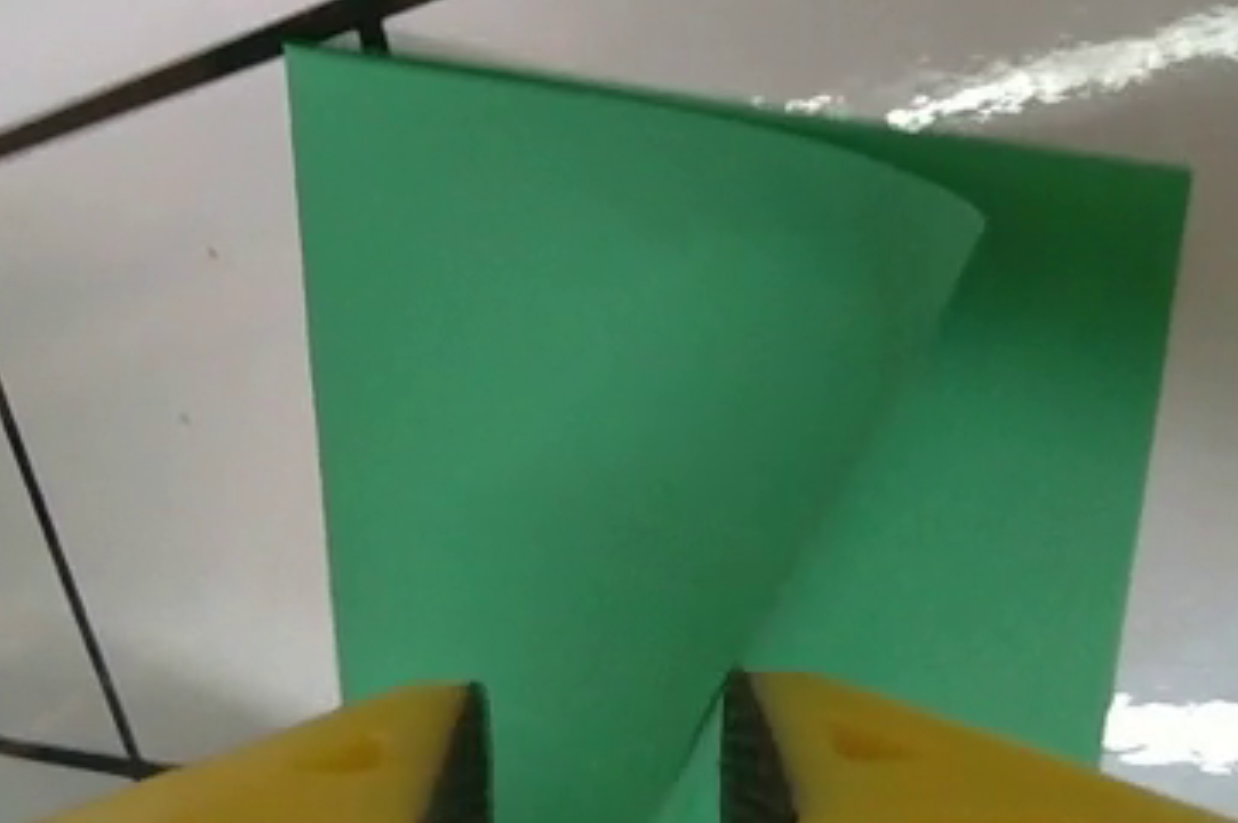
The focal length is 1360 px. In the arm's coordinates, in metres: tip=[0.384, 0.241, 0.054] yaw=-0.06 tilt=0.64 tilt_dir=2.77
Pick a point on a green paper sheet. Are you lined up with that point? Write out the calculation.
Green paper sheet: at (697, 389)
Spot straight below the gripper: (847, 530)
Error right in the image ≈ -0.016 m
Error up in the image ≈ 0.011 m
Image right, in the arm's axes = (cos(yaw), sin(yaw)) = (cos(-0.06), sin(-0.06)) = (0.998, -0.060)
Image up, in the arm's axes = (-sin(yaw), cos(yaw)) = (0.060, 0.998)
Move = error right × image right + error up × image up = -0.016 × (0.998, -0.060) + 0.011 × (0.060, 0.998) = (-0.015, 0.012) m
New position = tip + move = (0.384, 0.241) + (-0.015, 0.012) = (0.369, 0.253) m
Length of the move = √((-0.015)² + 0.012²) = 0.019 m
Lined up (within 0.02 m)? 0.019 < 0.02, so yes
